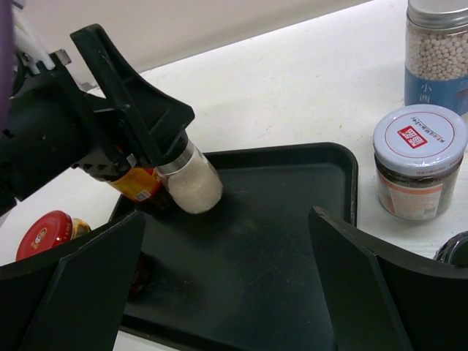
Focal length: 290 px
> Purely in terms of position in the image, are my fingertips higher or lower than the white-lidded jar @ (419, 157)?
lower
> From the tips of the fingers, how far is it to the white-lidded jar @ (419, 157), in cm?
15.1
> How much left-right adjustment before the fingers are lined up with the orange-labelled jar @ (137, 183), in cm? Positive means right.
-11.7
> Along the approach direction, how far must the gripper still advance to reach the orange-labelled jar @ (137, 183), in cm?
14.9
